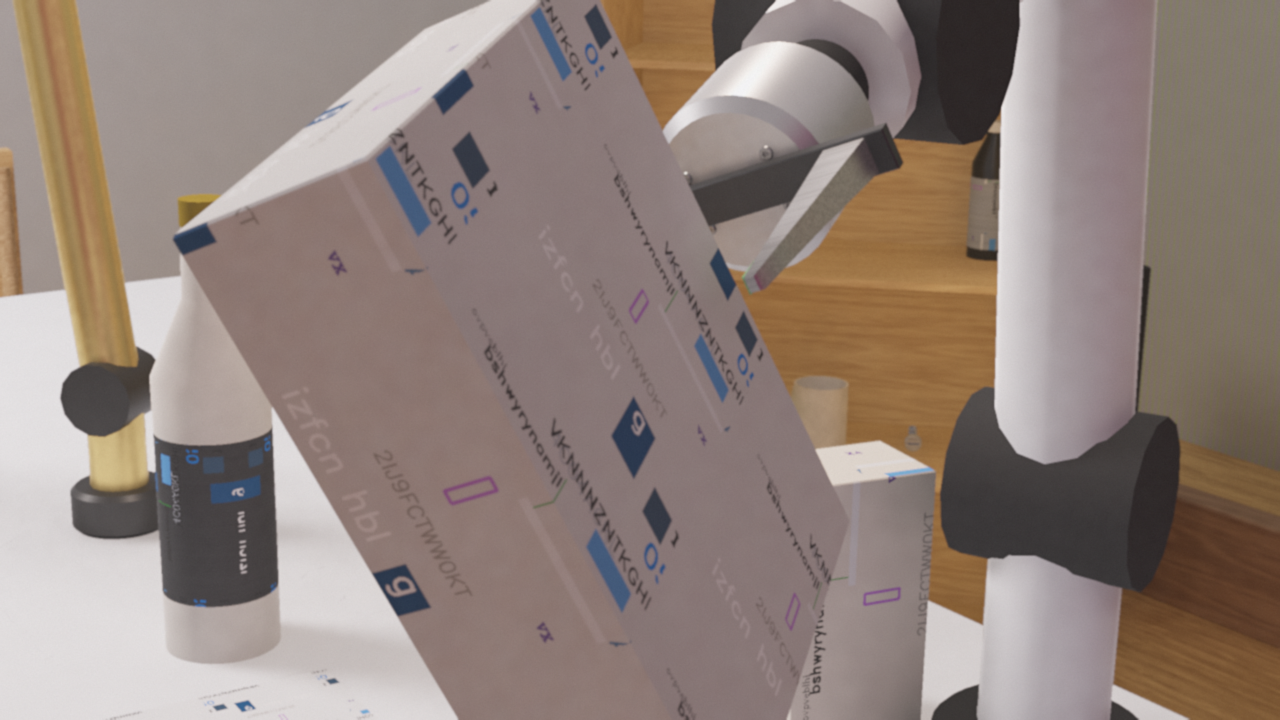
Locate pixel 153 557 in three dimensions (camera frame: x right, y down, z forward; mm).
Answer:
(-367, 149, 1338)

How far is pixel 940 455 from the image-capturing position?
242.3 cm

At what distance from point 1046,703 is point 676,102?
1.634 meters

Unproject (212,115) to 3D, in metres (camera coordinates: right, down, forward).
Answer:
(-1.012, -0.579, 4.201)

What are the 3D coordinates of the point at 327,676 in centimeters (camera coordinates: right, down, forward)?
(-20.1, 20.4, 114.3)

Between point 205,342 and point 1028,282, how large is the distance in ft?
1.691

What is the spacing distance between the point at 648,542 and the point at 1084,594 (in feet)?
1.785

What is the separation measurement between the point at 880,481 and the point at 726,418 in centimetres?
49.0

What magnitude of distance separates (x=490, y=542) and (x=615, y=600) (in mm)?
35

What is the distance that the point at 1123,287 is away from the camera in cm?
90.6

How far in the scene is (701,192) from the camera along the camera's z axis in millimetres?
638

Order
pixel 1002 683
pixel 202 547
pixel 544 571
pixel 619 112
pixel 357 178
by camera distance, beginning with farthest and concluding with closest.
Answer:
pixel 202 547 → pixel 1002 683 → pixel 619 112 → pixel 544 571 → pixel 357 178

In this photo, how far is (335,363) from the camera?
17.08 inches

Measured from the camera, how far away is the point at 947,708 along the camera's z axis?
1.034 m

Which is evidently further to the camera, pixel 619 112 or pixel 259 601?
pixel 259 601

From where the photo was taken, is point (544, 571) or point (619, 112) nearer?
point (544, 571)

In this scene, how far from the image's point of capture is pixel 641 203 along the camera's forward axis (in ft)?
1.745

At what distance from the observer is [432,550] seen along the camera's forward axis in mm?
453

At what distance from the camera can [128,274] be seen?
164.34 inches

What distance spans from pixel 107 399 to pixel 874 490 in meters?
0.631

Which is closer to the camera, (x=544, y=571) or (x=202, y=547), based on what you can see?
(x=544, y=571)

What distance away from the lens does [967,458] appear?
95.7 cm

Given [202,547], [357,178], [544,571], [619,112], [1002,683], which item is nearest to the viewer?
[357,178]
